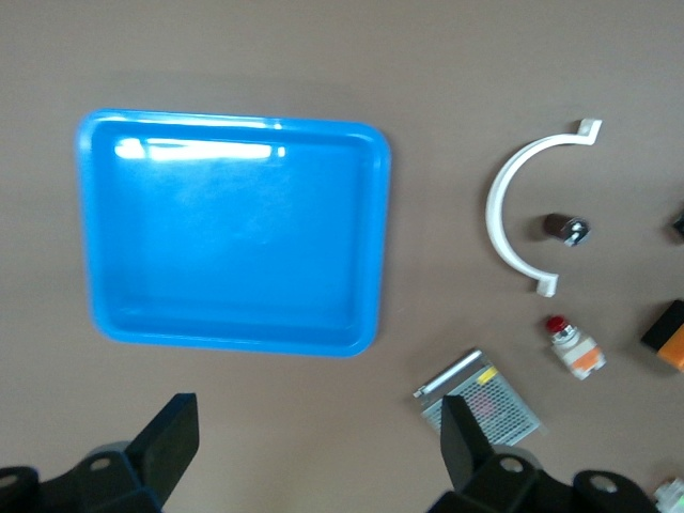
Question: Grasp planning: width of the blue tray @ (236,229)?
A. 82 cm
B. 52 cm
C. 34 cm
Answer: C. 34 cm

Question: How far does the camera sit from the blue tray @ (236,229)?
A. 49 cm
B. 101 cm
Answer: A. 49 cm

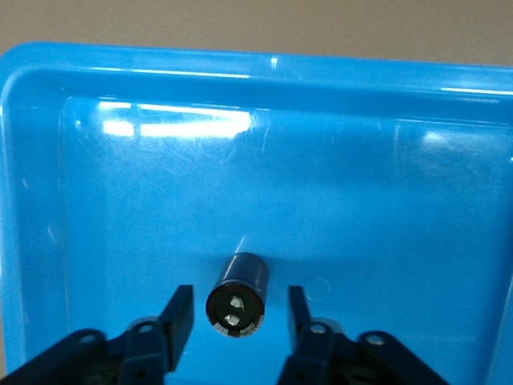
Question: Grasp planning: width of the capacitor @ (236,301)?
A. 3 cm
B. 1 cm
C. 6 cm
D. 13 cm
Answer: A. 3 cm

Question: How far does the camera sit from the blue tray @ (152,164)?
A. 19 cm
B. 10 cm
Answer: A. 19 cm

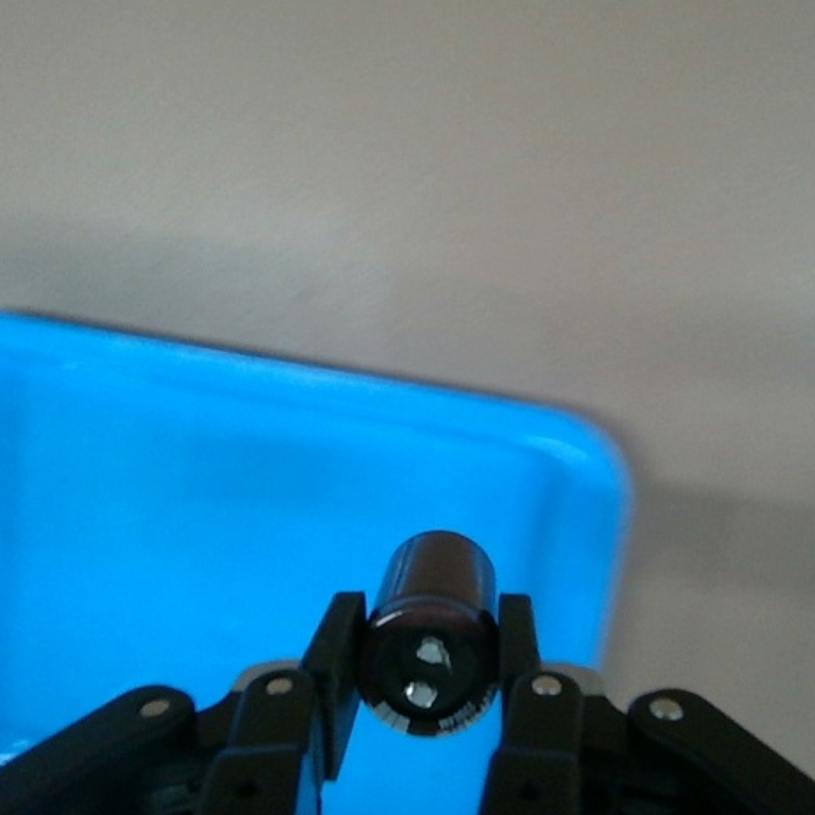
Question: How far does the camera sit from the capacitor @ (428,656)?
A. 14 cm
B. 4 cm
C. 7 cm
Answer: A. 14 cm

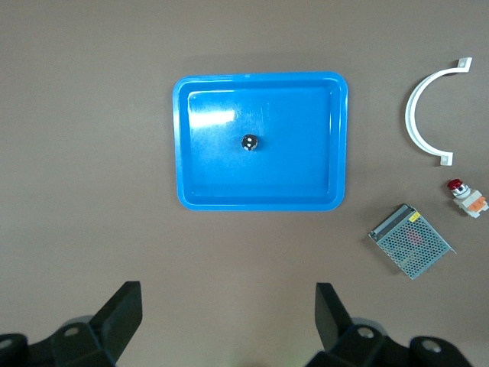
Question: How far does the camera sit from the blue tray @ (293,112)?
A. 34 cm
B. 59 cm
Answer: B. 59 cm

